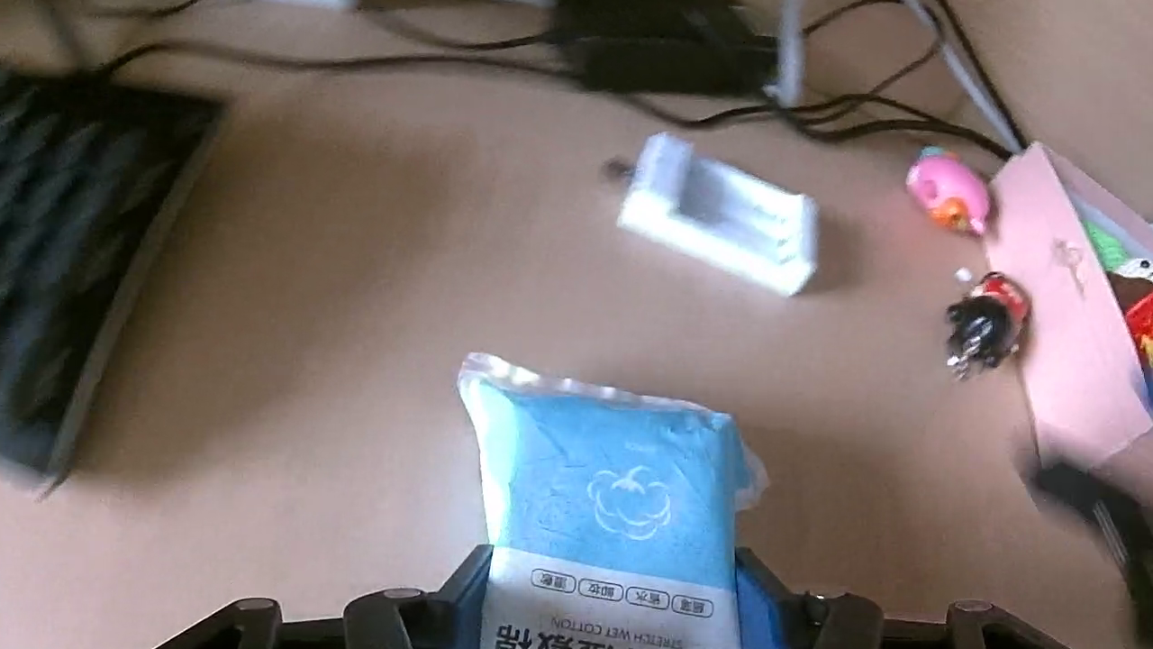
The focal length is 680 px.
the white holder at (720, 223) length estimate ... 8.1cm
